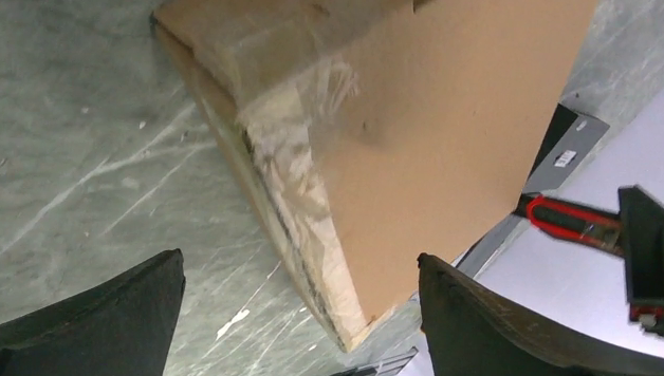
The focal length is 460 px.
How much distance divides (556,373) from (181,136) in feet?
0.559

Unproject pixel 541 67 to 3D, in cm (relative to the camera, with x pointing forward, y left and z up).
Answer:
(23.7, -10.7, 6.1)

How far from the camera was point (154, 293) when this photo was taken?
119 mm

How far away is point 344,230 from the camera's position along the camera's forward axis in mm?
205

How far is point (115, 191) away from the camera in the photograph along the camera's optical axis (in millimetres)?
191

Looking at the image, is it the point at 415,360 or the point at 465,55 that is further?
the point at 415,360

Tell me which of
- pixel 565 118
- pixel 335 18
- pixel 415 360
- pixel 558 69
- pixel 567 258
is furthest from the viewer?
pixel 415 360

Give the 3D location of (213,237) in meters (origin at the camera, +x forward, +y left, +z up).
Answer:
(0.254, 0.067, -0.028)

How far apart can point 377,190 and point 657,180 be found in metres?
0.772

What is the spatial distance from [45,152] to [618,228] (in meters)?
0.362

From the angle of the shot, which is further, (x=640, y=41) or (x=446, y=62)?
(x=640, y=41)

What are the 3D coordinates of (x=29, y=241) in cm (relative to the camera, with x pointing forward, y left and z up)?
(17.9, 12.3, -2.2)

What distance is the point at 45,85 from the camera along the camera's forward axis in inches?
5.75

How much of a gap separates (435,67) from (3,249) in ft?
0.598

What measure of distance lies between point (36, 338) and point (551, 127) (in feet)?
1.610

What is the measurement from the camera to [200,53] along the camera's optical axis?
0.138 metres

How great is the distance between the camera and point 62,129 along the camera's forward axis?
0.159 m

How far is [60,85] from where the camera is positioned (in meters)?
0.149

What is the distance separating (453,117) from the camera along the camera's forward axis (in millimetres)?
209

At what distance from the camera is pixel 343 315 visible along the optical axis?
0.265 metres

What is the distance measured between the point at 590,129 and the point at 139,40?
514 mm

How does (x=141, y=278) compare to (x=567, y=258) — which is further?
(x=567, y=258)

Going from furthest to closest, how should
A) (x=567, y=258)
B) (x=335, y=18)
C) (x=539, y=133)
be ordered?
1. (x=567, y=258)
2. (x=539, y=133)
3. (x=335, y=18)
